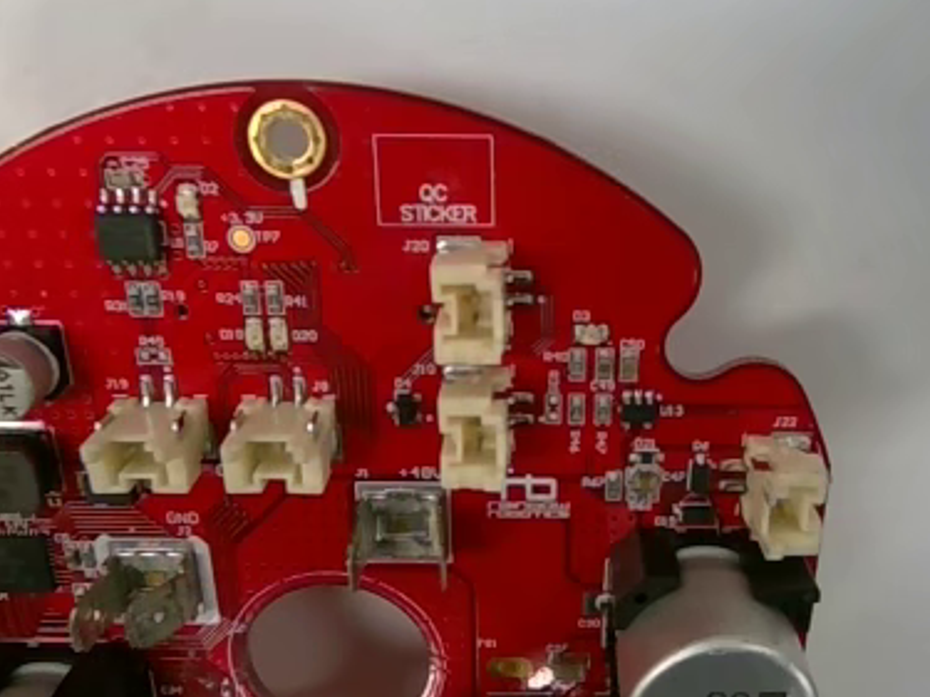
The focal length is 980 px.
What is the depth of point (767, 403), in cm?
9.2
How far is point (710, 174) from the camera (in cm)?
9.5
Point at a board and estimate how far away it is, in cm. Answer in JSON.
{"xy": [169, 251], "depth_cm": 8.4}
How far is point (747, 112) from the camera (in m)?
0.093
